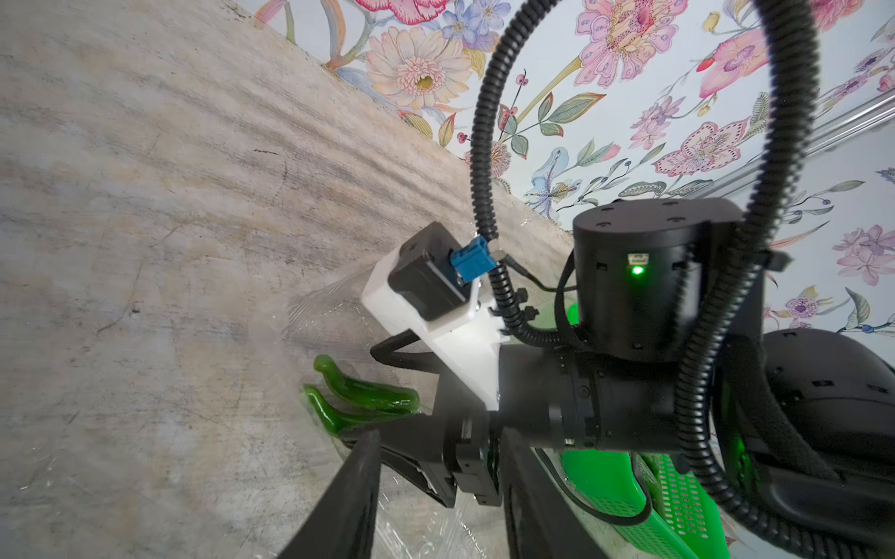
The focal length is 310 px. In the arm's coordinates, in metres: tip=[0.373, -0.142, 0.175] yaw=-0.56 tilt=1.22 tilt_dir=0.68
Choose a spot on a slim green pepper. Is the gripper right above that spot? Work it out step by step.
Slim green pepper: pixel (374, 397)
Spot straight below the gripper: (265, 483)
Error right in the image ≈ 0.047 m
Error up in the image ≈ 0.049 m
Image right, in the arm's axes = (cos(yaw), sin(yaw)) = (cos(-0.56), sin(-0.56)) = (0.847, -0.531)
Image up, in the arm's axes = (-sin(yaw), cos(yaw)) = (0.531, 0.847)
Move = error right × image right + error up × image up = 0.047 × (0.847, -0.531) + 0.049 × (0.531, 0.847) = (0.066, 0.017) m
Target = tip + move = (0.373, -0.142) + (0.066, 0.017) = (0.439, -0.125) m
Distance to move = √(0.066² + 0.017²) = 0.068 m
Lined up (within 0.02 m)? 0.068 ≥ 0.02, so no
